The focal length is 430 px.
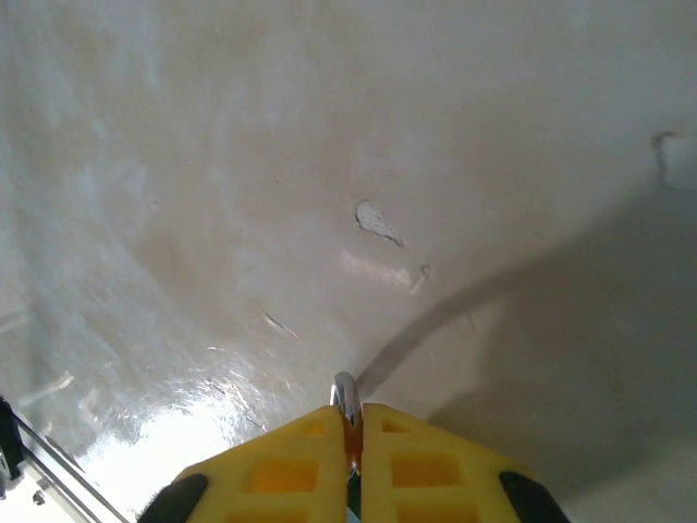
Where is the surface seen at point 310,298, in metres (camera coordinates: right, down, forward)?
(-0.009, 0.008, 0.102)

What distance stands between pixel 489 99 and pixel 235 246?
0.233ft

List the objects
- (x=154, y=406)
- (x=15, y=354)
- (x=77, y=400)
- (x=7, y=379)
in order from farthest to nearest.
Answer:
(x=7, y=379), (x=15, y=354), (x=77, y=400), (x=154, y=406)

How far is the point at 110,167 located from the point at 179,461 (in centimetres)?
11.6

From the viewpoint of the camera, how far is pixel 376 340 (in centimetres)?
9.6

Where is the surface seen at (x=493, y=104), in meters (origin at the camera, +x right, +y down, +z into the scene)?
(0.023, -0.026, 0.067)

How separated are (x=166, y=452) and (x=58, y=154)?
122 millimetres

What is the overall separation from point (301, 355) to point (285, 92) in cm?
6.3

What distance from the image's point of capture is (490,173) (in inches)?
2.80

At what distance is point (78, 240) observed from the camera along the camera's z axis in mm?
159

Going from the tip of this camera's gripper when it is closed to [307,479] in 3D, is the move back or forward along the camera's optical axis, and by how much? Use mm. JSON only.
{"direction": "back", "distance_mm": 22}

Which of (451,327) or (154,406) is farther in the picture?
(154,406)

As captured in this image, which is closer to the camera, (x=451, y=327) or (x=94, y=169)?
(x=451, y=327)

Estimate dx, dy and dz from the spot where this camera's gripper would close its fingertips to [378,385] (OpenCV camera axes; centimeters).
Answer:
(0.6, -0.8, 0.6)

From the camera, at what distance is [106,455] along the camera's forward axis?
0.216 m

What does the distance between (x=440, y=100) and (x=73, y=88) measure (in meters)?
0.118

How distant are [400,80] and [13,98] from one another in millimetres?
153

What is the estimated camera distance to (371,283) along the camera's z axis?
0.300ft

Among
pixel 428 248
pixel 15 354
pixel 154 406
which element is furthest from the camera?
pixel 15 354

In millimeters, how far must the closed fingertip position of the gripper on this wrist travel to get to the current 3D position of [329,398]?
18

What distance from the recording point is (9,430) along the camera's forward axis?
297 mm

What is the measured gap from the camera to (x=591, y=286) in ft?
0.223

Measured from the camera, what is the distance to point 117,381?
0.589ft

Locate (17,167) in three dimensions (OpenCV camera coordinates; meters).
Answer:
(-0.131, -0.039, 0.168)

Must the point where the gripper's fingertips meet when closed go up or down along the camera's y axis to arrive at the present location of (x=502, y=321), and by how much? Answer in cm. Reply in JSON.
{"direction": "up", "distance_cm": 2.5}

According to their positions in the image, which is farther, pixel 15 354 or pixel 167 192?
pixel 15 354

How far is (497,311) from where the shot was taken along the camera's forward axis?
0.256 feet
